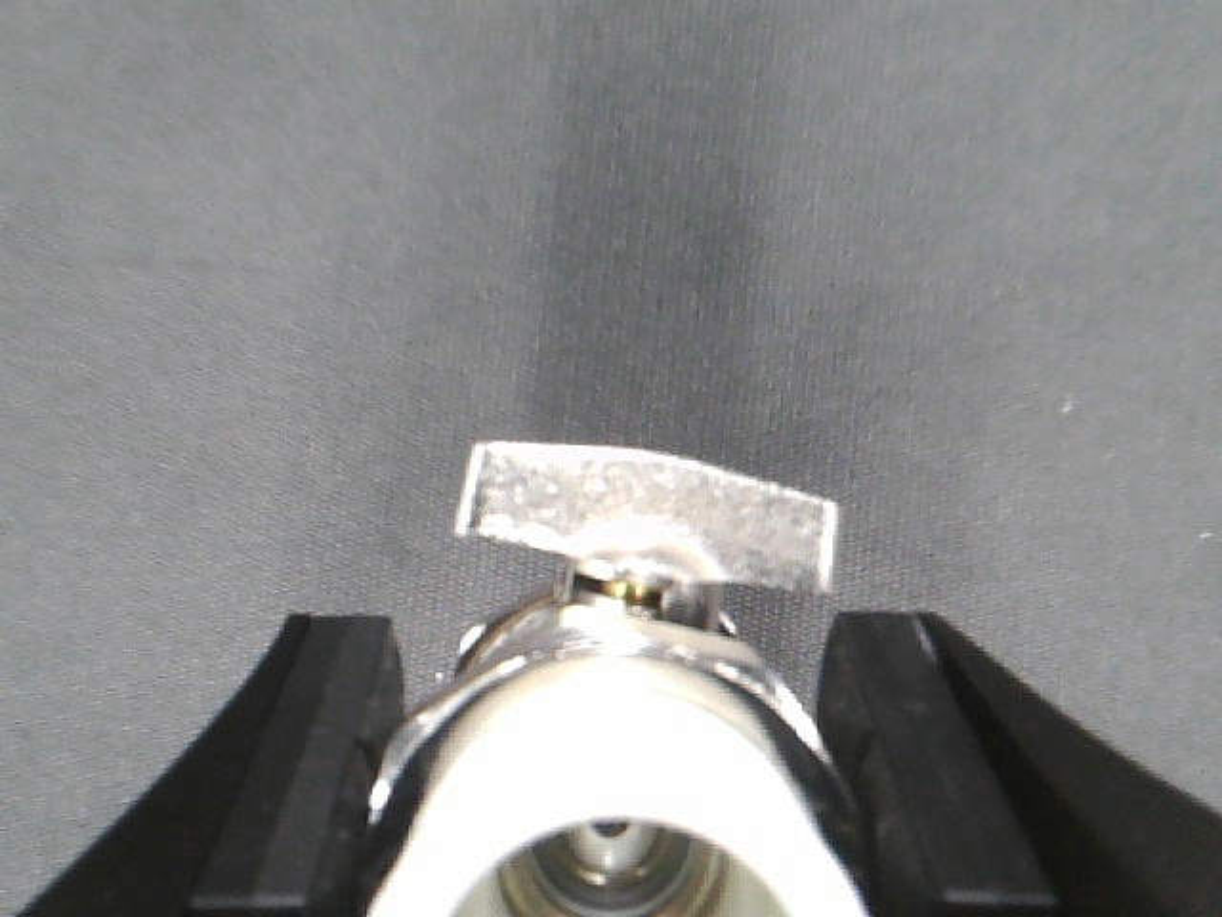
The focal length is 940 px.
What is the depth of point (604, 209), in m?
0.264
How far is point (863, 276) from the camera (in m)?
0.263
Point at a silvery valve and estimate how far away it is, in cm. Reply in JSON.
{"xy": [611, 747], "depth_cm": 8.5}
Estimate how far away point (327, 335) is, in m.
0.260
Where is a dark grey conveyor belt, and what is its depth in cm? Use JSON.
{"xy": [289, 230], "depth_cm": 26.1}
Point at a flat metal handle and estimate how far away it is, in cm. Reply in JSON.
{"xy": [648, 512], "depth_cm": 11.0}
